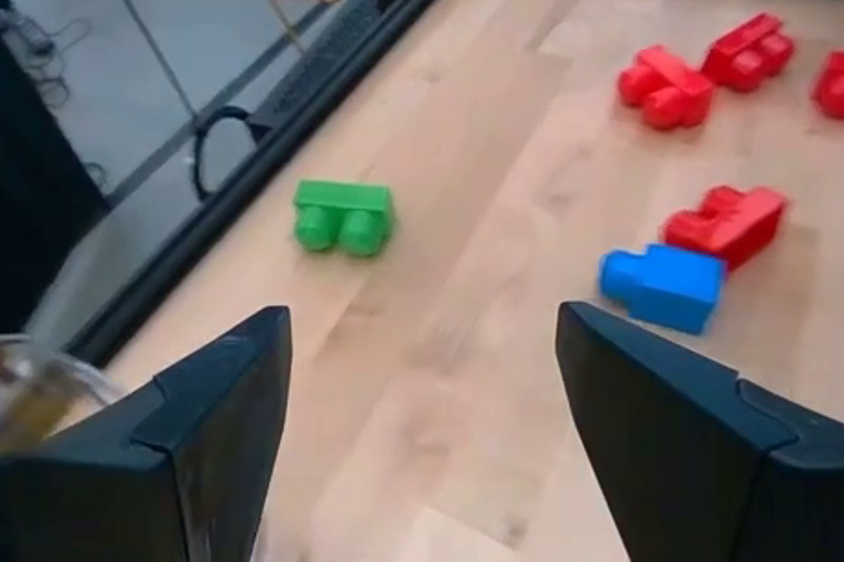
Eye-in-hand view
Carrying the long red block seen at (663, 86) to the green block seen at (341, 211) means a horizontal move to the left in the frame.
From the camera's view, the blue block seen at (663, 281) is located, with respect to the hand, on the right.
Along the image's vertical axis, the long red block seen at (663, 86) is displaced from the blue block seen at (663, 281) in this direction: up.
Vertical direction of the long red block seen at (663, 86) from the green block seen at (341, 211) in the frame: up
